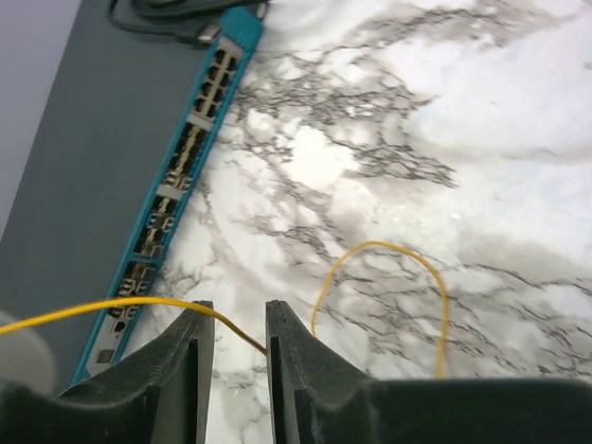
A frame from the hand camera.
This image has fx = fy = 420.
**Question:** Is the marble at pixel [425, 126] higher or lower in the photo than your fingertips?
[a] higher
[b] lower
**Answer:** a

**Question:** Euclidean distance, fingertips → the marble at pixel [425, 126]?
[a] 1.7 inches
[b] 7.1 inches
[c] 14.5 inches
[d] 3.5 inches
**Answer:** b

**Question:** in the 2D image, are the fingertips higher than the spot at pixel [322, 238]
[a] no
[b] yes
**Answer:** a

